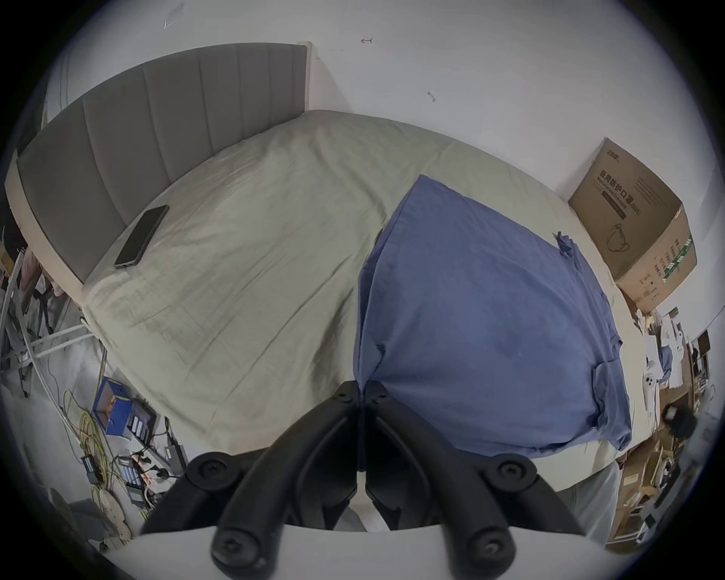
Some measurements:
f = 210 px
Prompt: What's the range from the camera to the spot at pixel <260, 191> (cm)? Just the number.
Response: 34.0

Prompt: For this image, determine the depth of the spot at pixel <196, 187>. I need it in cm. Just the number.
Response: 34.2

Prompt: The spot at pixel <354, 126> and the spot at pixel <539, 252>: which of them is farther from the lens?
Response: spot at pixel <354, 126>

Prompt: Guess how far the spot at pixel <220, 166> is from the lens. I need it in cm. Just the number.
Response: 39.6

Prompt: Give me the difference in range between the spot at pixel <413, 237> and the spot at pixel <463, 394>, the first being farther. I need it in cm. Just the number.
Response: 11.8

